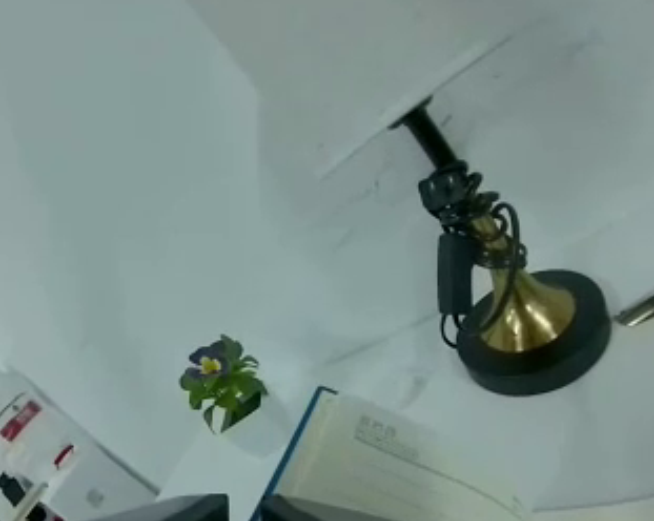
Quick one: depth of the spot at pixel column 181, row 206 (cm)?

39.3

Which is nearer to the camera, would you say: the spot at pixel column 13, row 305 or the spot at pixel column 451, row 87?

spot at pixel column 451, row 87

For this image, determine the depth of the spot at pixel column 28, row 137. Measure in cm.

37.9

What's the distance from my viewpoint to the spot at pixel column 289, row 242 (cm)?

38.9

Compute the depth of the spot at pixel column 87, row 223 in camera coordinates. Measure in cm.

42.8

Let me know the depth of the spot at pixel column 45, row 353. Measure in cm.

62.7

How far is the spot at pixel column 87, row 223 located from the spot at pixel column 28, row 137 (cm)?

18.5

